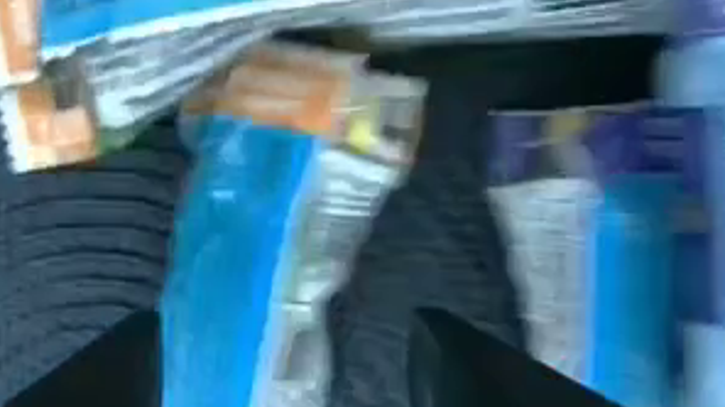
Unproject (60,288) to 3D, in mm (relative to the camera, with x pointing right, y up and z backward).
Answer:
(-61, -17, -153)

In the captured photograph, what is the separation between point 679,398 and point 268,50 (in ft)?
0.27

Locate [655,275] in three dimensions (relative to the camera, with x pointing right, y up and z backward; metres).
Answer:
(0.042, -0.011, -0.126)

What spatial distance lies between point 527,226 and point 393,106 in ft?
0.09

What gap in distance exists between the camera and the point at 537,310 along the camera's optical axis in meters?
0.13

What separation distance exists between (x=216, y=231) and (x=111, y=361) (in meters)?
0.04

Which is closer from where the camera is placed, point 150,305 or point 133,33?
point 133,33

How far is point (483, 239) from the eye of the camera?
150 mm

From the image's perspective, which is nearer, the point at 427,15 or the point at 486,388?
the point at 486,388

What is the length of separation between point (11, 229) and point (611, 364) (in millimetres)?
111

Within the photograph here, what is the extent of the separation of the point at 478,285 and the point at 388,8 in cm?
5.7

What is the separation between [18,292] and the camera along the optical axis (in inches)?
6.01

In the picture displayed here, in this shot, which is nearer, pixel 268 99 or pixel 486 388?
pixel 486 388

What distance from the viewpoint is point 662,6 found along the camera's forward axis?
0.12 meters

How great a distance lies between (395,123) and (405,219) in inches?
1.08

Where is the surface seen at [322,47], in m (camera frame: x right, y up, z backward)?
(-0.007, 0.025, -0.127)

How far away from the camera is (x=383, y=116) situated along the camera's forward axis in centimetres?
12.6

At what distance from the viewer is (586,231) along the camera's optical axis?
126mm

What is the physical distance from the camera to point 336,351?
0.15 m

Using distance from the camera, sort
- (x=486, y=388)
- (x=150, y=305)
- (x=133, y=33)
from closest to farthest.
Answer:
(x=486, y=388) < (x=133, y=33) < (x=150, y=305)

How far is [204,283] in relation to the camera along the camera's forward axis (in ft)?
0.41

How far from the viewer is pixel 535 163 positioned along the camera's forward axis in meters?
0.13

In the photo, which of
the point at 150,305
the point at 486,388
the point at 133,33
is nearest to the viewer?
the point at 486,388
